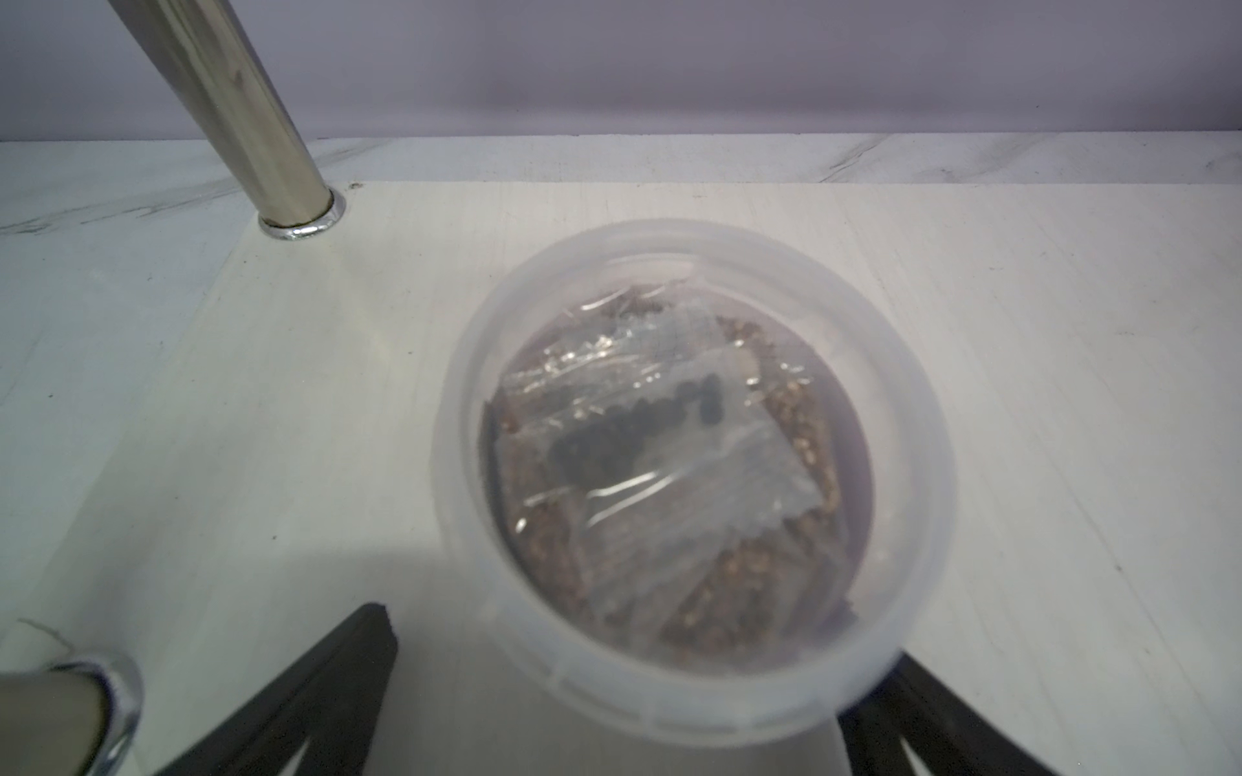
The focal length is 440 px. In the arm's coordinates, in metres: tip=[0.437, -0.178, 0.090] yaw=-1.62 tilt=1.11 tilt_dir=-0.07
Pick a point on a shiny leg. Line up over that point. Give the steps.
Shiny leg: at (270, 134)
Spot straight below the gripper: (611, 629)
Offset right in the picture ~ -0.114 m
Offset up in the picture ~ 0.131 m
Picture right, in the arm's axes = (cos(yaw), sin(yaw)) = (cos(-1.62), sin(-1.62)) = (-0.049, -0.999)
Picture up, in the arm's axes = (-sin(yaw), cos(yaw)) = (0.999, -0.049)
Move = offset right * picture right + offset up * picture up = -0.114 * (-0.049, -0.999) + 0.131 * (0.999, -0.049) = (0.136, 0.107) m
Target = tip + move = (0.437, -0.178) + (0.136, 0.107) = (0.573, -0.071) m
Distance to move = sqrt(0.136**2 + 0.107**2) = 0.173 m
Lined up to begin with (within 0.02 m)? 0.173 >= 0.02, so no
